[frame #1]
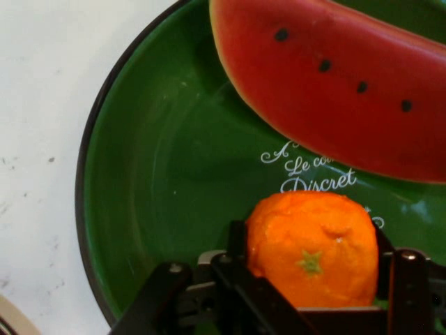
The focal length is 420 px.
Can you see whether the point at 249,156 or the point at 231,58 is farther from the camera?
the point at 249,156

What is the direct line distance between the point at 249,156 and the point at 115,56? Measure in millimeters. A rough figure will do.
96 millimeters

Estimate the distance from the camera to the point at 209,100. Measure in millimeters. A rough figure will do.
232 millimeters

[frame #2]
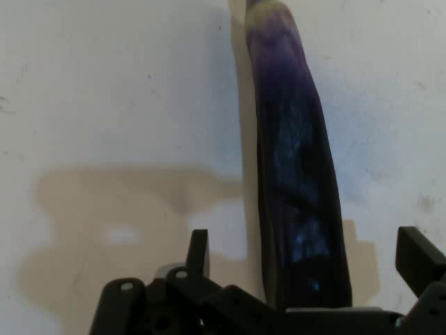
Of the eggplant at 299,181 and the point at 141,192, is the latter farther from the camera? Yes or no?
yes

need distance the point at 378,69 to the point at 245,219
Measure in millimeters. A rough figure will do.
111 millimeters

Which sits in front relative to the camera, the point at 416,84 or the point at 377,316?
the point at 377,316

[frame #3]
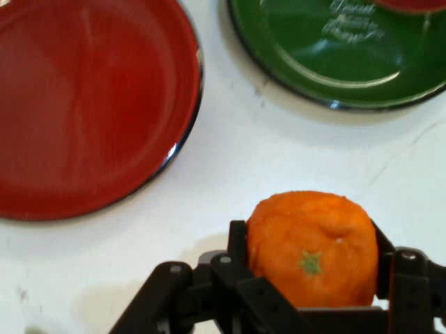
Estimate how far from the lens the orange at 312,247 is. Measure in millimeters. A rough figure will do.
147 millimeters

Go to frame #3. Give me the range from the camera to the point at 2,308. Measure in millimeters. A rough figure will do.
327 millimeters

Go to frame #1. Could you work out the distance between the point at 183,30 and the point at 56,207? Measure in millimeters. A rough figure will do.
114 millimeters

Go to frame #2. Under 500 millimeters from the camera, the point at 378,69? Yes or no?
yes

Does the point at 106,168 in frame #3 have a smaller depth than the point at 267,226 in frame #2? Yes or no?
no

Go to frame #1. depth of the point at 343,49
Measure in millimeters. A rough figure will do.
161 millimeters

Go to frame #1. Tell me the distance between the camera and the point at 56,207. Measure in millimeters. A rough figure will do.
225 millimeters

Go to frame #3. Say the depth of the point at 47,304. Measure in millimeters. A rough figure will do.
328 millimeters

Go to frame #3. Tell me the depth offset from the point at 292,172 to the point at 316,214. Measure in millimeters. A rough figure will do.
-199 millimeters

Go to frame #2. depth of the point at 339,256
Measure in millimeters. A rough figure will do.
189 millimeters

